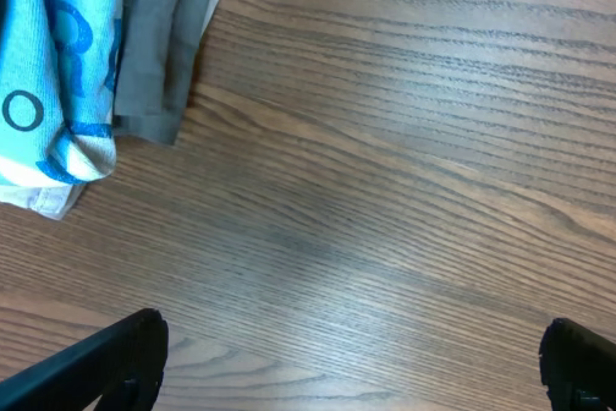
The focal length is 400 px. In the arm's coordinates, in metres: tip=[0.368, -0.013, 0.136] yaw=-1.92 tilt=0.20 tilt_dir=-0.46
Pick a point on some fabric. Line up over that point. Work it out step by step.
Fabric: pixel (42, 142)
Spot straight below the gripper: (350, 187)
Gap right in the picture ≈ -0.112 m
Gap up in the picture ≈ 0.037 m
Picture right, in the arm's axes = (cos(yaw), sin(yaw)) = (cos(-1.92), sin(-1.92)) = (-0.342, -0.940)
Picture up, in the arm's axes = (-sin(yaw), cos(yaw)) = (0.940, -0.342)
Move = gap right × picture right + gap up × picture up = -0.112 × (-0.342, -0.940) + 0.037 × (0.940, -0.342) = (0.073, 0.093) m
Goal = tip + move = (0.368, -0.013) + (0.073, 0.093) = (0.441, 0.080) m
Distance to move = √(0.073² + 0.093²) = 0.118 m
Lined up before the move (within 0.02 m)? 0.118 ≥ 0.02, so no
